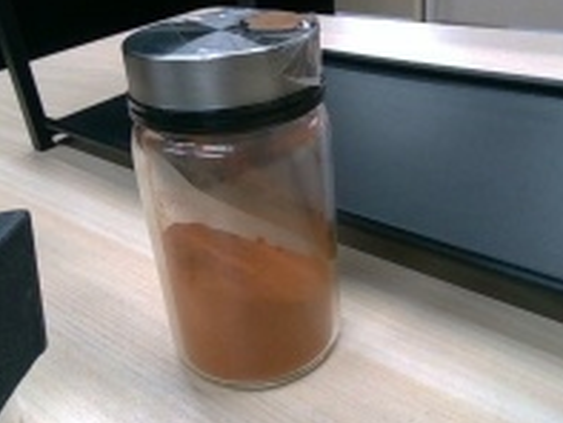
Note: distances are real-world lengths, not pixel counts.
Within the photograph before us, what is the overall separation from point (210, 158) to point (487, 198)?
17.4 centimetres

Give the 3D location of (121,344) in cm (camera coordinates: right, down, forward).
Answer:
(-6.2, 5.2, 24.5)

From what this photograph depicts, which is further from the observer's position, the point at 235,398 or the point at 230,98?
the point at 235,398

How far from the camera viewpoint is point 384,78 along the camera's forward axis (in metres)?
0.47

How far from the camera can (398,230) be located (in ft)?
0.93

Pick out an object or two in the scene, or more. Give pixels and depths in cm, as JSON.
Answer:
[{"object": "orange-powder jar", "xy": [238, 195], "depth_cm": 18.9}]

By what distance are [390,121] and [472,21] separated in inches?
59.23

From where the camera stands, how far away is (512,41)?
541mm

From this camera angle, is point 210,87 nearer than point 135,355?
Yes

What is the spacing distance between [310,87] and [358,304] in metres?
0.10

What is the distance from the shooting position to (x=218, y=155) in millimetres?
183

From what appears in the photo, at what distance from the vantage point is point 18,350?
0.08 m

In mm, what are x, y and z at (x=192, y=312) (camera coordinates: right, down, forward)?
(-30, 34, 212)

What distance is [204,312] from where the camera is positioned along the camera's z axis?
0.684 feet

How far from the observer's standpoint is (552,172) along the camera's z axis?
324mm

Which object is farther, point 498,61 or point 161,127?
point 498,61

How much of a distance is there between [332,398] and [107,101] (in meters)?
0.33

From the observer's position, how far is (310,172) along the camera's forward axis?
199 millimetres
